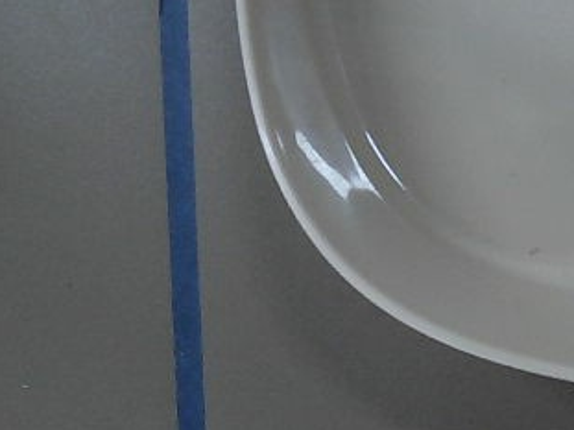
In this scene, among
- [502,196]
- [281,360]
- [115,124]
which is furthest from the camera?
[115,124]

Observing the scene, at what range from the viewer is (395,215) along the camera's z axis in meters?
0.256

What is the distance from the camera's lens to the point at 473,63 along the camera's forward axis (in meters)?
0.250

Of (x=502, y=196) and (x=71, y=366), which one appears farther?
(x=71, y=366)

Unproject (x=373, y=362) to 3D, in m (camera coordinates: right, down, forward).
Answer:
(0.026, 0.045, 0.261)

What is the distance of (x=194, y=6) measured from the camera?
284 millimetres

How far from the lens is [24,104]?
306 millimetres

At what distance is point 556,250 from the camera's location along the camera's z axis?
240mm

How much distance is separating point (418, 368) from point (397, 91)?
8.4cm

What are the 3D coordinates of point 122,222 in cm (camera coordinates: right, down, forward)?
(-5.3, 0.3, 29.3)

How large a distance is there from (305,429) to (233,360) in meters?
0.032

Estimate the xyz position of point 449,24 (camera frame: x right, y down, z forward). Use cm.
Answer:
(4.7, -5.5, 25.3)

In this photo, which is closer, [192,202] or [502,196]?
[502,196]

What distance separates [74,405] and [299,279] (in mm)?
93

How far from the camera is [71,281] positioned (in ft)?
0.982

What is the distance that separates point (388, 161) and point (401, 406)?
75 millimetres

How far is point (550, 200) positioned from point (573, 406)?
61 mm

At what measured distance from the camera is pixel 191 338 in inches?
11.18

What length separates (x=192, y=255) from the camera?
0.284 m

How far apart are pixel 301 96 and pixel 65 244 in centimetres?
9.7

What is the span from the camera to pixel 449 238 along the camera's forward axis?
0.823 feet

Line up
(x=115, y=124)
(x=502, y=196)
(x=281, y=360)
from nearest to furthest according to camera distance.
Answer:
1. (x=502, y=196)
2. (x=281, y=360)
3. (x=115, y=124)

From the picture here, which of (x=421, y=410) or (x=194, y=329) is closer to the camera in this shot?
(x=421, y=410)
